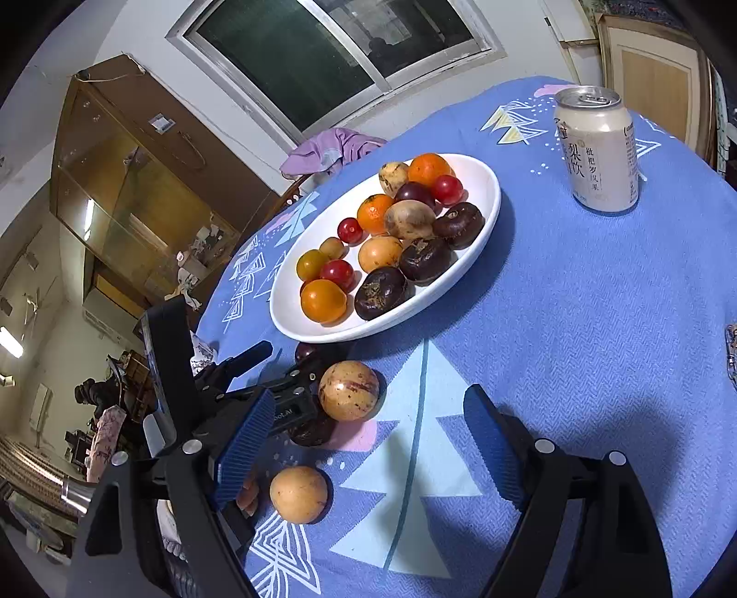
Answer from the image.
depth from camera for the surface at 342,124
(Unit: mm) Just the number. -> 1155
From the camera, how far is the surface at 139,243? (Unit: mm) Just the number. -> 1413
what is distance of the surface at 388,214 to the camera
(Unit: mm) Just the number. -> 233
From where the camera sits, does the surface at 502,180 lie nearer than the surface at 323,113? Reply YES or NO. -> YES
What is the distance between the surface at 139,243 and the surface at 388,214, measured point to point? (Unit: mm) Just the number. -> 2012
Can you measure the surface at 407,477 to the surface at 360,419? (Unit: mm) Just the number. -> 60
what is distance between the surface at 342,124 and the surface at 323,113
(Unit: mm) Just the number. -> 167
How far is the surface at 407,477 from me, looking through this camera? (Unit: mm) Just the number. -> 153
